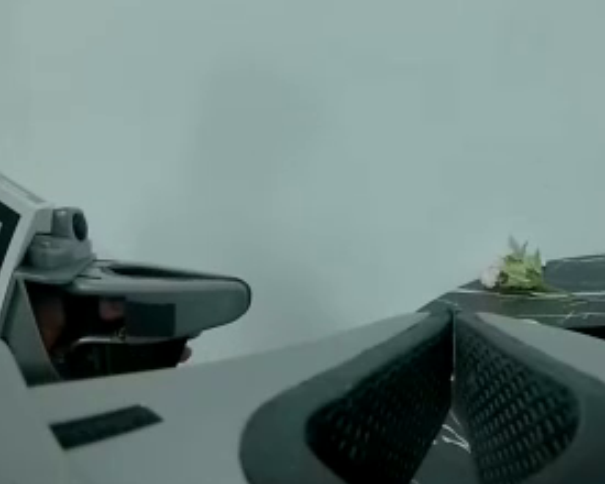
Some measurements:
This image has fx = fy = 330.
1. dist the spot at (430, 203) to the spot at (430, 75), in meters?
About 0.320 meters
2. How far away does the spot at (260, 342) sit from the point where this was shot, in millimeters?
About 860 millimeters
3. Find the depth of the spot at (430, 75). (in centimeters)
About 69.9 centimeters
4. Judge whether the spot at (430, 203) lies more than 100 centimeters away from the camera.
No
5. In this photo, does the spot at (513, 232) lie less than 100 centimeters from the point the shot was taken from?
Yes
